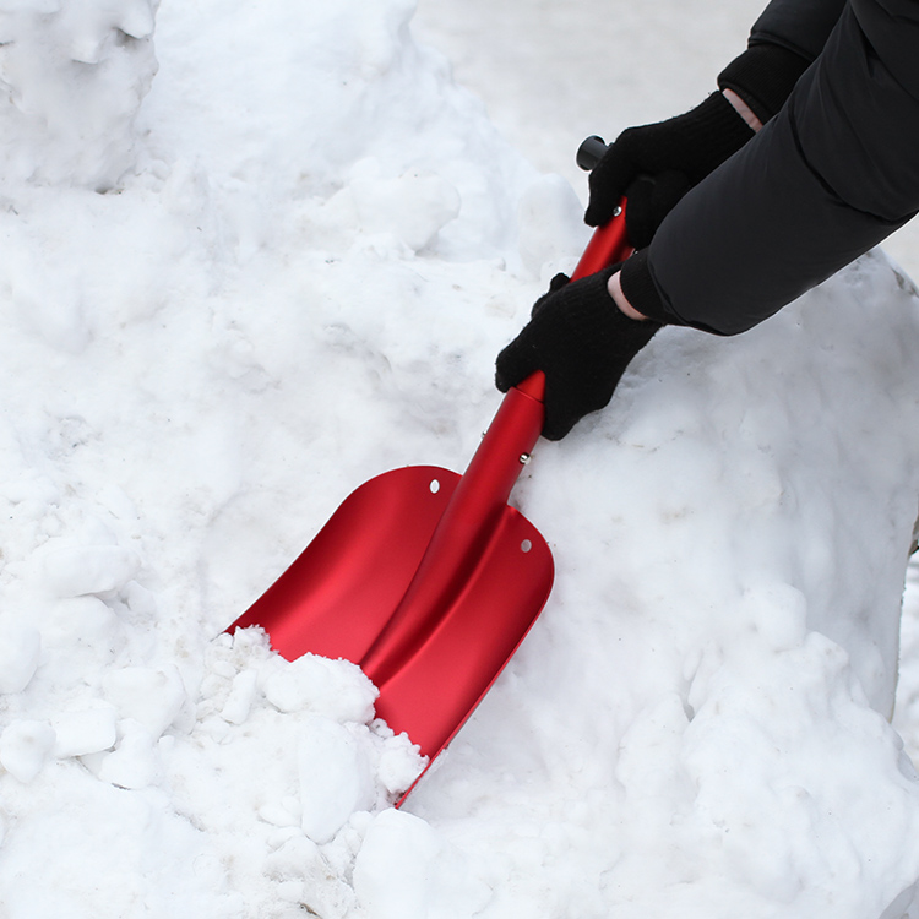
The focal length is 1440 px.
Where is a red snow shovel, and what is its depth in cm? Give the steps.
Pixel: (428, 569)
Edge pixels: (365, 672), (623, 216)
Size in the image = √((623 - 365)² + (672 - 216)²) = 524 px
True size ≈ 43.0 cm
Distance from the camera = focal length × true size / size in the image = 1440 × 43.0 / 524 = 118.2 cm
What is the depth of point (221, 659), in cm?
114.0
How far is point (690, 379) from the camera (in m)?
1.192
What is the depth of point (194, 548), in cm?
120.8
